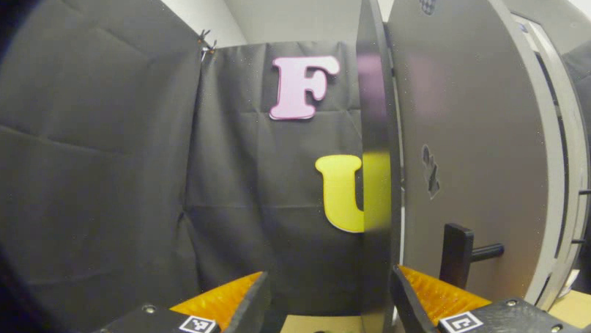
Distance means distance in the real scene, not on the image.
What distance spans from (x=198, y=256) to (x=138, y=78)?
812 millimetres

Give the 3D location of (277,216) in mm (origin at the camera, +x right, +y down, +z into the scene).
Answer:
(-72, 221, 905)

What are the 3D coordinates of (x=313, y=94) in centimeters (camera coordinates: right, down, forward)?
(7.5, -35.3, 97.4)

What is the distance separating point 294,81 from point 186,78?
1.664 ft

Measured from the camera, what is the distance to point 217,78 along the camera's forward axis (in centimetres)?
102.5

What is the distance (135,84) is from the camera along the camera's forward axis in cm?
62.4

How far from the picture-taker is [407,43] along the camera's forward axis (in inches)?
11.51

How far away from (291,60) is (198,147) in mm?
630

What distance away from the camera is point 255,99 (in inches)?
39.18

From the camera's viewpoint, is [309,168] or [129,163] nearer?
[129,163]

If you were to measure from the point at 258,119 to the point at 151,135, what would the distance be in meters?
0.46

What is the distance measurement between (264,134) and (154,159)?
46.3 cm

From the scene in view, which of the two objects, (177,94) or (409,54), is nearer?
(409,54)

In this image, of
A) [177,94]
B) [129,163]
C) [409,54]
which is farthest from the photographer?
[177,94]

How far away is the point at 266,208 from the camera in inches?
35.88

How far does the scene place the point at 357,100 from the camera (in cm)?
93.9

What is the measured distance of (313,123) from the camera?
0.95 meters

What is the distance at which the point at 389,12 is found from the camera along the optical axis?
345mm

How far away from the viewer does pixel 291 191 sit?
2.997 feet

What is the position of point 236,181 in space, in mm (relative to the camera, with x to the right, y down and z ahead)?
(-241, 70, 927)

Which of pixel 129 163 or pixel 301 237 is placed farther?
pixel 301 237

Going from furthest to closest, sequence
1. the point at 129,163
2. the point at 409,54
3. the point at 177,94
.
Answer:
the point at 177,94 → the point at 129,163 → the point at 409,54

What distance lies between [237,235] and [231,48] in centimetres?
103.8
